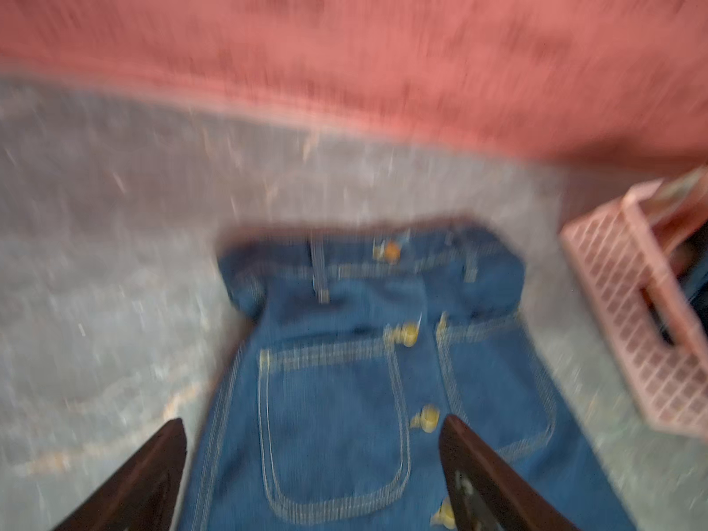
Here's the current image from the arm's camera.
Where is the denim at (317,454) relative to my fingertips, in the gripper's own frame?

0.2in right, 6.2in down, 3.7in forward.

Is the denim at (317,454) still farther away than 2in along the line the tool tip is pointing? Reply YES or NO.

YES.

